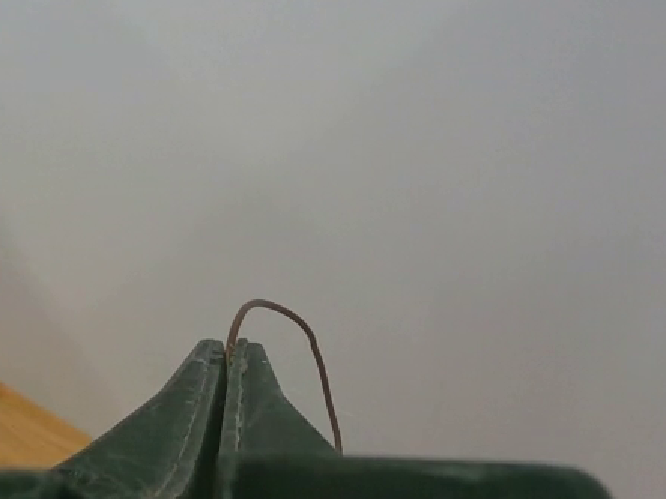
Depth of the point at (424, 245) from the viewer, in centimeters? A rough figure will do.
43 centimeters.

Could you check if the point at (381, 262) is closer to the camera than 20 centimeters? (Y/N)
N.

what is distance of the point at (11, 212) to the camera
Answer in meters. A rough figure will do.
0.64 meters.

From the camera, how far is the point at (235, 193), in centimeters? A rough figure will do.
49 centimeters.

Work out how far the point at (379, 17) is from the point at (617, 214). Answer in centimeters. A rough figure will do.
17 centimeters.

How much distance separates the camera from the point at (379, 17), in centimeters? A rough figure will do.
38 centimeters.

